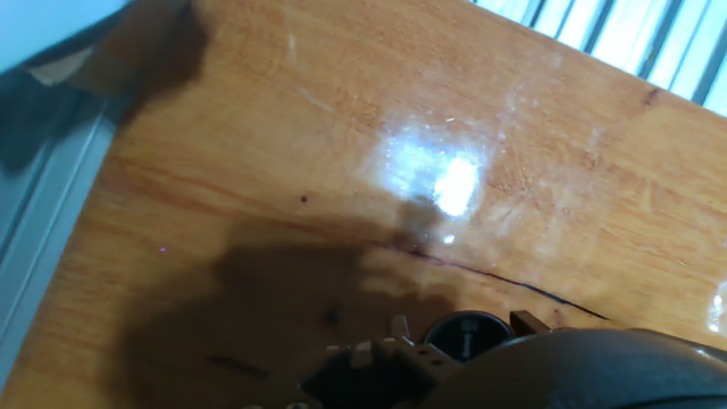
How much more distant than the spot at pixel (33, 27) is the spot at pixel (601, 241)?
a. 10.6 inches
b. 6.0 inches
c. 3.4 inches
b
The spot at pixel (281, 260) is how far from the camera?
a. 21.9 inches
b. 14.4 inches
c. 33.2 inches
b
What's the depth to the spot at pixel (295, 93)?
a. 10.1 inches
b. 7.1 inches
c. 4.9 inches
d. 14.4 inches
d
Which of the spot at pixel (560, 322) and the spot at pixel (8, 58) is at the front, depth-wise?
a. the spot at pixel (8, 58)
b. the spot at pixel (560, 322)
a
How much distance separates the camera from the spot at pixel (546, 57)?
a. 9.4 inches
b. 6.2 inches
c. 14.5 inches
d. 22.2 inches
c
